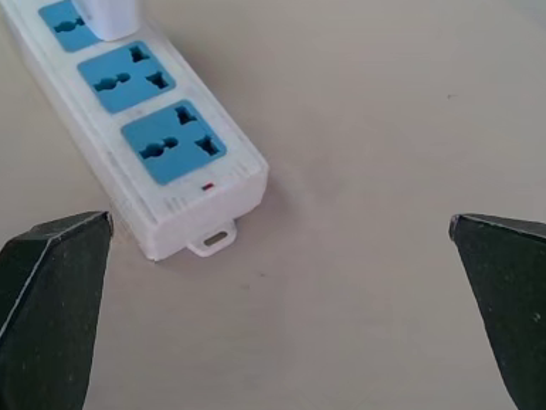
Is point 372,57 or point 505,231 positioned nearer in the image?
point 505,231

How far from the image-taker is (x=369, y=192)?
10.90 inches

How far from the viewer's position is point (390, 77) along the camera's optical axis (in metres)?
0.318

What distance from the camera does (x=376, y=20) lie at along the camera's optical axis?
1.112 ft

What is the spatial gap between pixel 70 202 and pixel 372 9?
0.710ft

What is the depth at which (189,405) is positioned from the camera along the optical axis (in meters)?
0.215

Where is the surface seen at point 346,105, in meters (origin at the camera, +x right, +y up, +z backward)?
(0.039, 0.054, -0.302)

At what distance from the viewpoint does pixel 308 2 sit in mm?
337

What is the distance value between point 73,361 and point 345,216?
7.78 inches

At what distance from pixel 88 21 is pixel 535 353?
0.767 feet

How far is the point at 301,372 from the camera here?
0.229 m

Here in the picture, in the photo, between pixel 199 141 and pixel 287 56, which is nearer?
pixel 199 141

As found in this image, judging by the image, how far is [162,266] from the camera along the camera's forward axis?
240 mm

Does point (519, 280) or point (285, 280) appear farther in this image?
point (285, 280)

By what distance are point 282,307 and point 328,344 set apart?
24 mm

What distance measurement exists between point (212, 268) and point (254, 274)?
0.019m

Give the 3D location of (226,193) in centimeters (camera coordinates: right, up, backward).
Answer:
(-1.9, 0.5, -22.6)

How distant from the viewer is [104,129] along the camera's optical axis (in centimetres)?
22.8

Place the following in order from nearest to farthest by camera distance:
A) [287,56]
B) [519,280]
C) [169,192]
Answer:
[519,280] → [169,192] → [287,56]

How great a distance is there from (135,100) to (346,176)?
0.357 feet

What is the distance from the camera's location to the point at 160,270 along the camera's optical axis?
0.783ft

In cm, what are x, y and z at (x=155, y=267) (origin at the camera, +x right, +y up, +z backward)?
(-5.0, -2.7, -23.9)

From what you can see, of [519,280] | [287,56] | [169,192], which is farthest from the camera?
[287,56]
